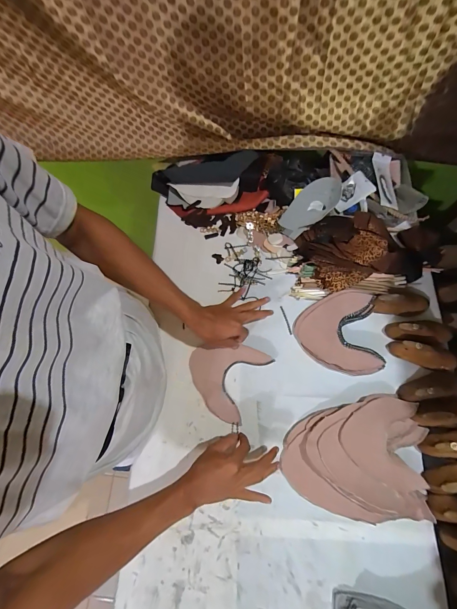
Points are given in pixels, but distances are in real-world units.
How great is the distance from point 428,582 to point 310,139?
3.160ft

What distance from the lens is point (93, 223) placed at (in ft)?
1.37

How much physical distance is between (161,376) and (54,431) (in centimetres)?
25.0

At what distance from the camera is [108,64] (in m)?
0.61

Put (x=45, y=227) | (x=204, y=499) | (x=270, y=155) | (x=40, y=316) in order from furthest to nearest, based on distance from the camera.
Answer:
(x=270, y=155) > (x=204, y=499) > (x=45, y=227) > (x=40, y=316)

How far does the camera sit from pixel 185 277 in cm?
69.2

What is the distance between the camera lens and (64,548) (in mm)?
354

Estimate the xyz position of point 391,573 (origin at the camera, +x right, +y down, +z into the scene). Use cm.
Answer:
(28.9, 47.6, 51.4)

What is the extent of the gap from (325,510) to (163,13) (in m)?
1.02

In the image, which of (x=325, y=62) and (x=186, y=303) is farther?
(x=325, y=62)

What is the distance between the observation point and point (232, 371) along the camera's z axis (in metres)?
0.62

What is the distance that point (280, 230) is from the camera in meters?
0.72

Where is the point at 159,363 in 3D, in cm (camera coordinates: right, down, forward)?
(-12.6, 10.8, 51.7)

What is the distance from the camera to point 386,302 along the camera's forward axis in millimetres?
639

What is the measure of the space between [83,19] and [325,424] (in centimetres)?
93.3

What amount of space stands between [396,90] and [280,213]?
36.5 centimetres

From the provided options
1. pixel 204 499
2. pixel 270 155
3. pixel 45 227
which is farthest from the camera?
pixel 270 155

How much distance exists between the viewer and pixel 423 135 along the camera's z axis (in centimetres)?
72.0

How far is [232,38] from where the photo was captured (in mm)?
574

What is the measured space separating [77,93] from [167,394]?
31.39 inches

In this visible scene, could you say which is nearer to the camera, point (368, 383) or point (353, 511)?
point (353, 511)

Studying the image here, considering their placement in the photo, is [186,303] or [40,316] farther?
[186,303]

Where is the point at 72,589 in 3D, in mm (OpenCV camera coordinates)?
(-179, 325, 327)
